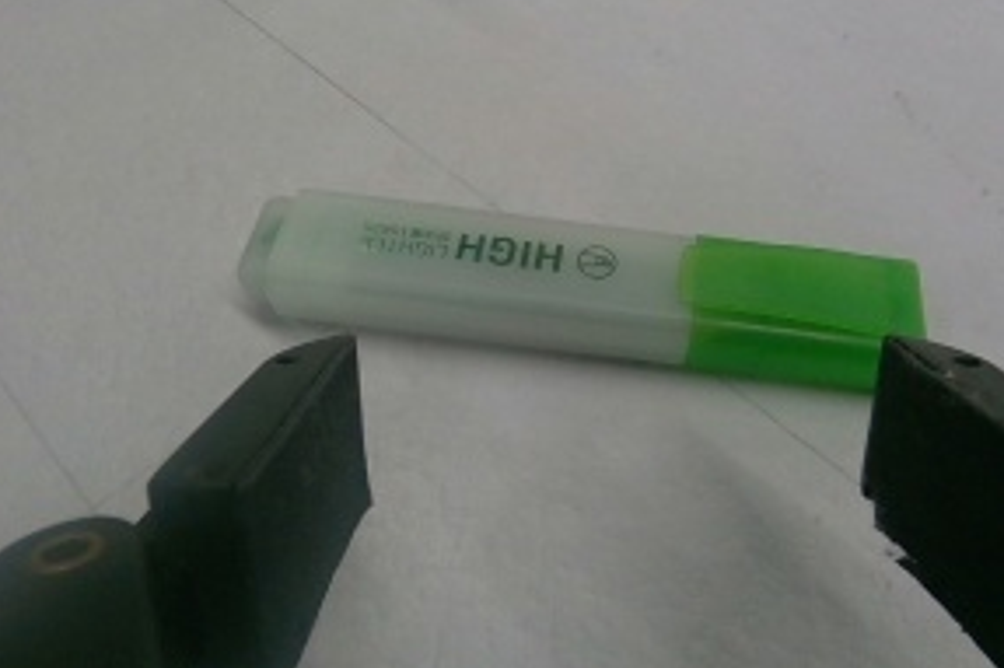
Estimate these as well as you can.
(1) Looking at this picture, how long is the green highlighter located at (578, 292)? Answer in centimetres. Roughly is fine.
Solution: 12 centimetres
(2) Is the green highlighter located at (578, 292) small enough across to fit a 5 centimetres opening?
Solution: yes
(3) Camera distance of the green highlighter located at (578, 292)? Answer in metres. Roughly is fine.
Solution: 0.13 metres
